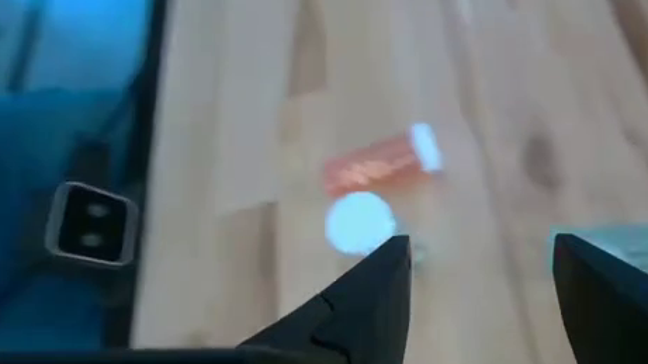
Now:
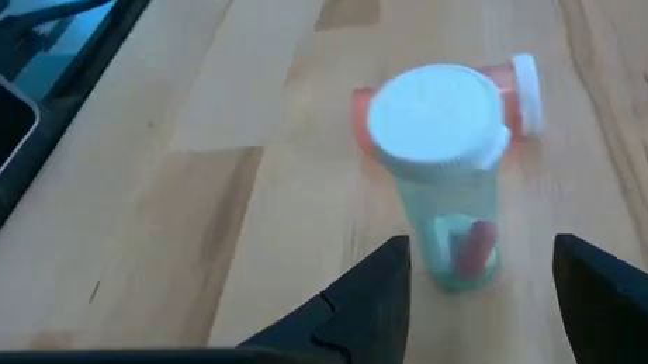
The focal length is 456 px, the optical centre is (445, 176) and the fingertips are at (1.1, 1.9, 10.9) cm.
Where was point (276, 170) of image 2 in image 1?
[289, 218]
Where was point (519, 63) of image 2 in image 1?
[418, 133]
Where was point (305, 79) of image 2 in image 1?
[290, 141]
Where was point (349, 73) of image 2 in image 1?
[320, 134]
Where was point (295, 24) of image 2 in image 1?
[272, 94]
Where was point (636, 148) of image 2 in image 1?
[499, 166]
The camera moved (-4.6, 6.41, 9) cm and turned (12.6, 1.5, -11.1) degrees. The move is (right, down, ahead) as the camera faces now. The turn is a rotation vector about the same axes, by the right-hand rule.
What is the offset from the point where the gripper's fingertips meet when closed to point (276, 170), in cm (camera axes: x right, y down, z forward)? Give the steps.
Same point in image 1: (289, 218)
Lens distortion: small
With the camera's turn undone = (289, 218) rotated by (-12.6, -1.5, 11.1) degrees = (254, 289)
Parallax in y = 289 - 170 = 119 px
Pixels from centre = 289 - 176 = 113 px
Depth = (focal length * move down - pixels from centre * move ahead) / parallax = (456 * 6.41 - 113 * 9) / 119 = (2922.96 - 1017) / 119 = 1905.96 / 119 = 16.0 cm
Right of the camera = (x - centre x) * depth / focal length = (276 - 445) * 16.0 / 456 = -5.9 cm
Down from the camera = (y - centre y) * depth / focal length = (170 - 176) * 16.0 / 456 = -0.2 cm
Offset = (right, down, depth) - fingertips = (-5.9, -0.2, 16.0) - (1.1, 1.9, 10.9) = (-7.0, -2.1, 5.1) cm
If I closed now, would that point be between the fingertips? no
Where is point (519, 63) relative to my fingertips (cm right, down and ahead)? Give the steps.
Same point in image 1: (418, 133)
Lens distortion: small
With the camera's turn undone = (418, 133) rotated by (-12.6, -1.5, 11.1) degrees = (405, 227)
Parallax in y = 227 - 63 = 164 px
Pixels from centre = 227 - 176 = 51 px
Depth = (focal length * move down - pixels from centre * move ahead) / parallax = (456 * 6.41 - 51 * 9) / 164 = (2922.96 - 459) / 164 = 2463.96 / 164 = 15.0 cm
Right of the camera = (x - centre x) * depth / focal length = (519 - 445) * 15.0 / 456 = 2.4 cm
Down from the camera = (y - centre y) * depth / focal length = (63 - 176) * 15.0 / 456 = -3.7 cm
Offset = (right, down, depth) - fingertips = (2.4, -3.7, 15.0) - (1.1, 1.9, 10.9) = (1.3, -5.6, 4.1) cm
If I closed now, would that point be between the fingertips? no
